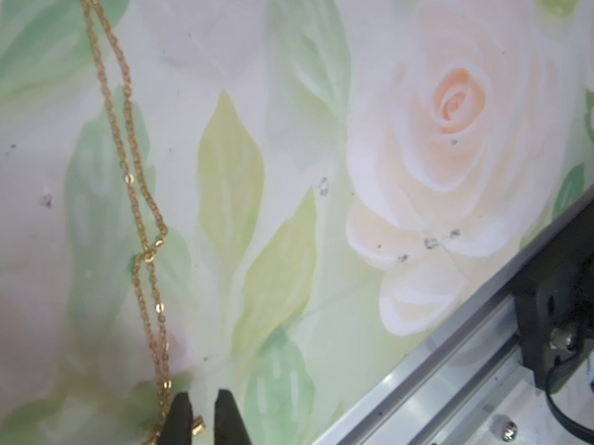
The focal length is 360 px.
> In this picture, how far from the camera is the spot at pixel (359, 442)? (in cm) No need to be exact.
16 centimetres from the camera.
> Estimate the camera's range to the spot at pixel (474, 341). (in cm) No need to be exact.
The camera is 20 centimetres from the spot at pixel (474, 341).
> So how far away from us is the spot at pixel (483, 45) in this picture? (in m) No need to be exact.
That's 0.17 metres.
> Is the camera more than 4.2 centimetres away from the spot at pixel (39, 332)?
yes
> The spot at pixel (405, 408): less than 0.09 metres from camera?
no
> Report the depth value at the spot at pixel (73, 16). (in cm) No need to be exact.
Close to 7 centimetres.
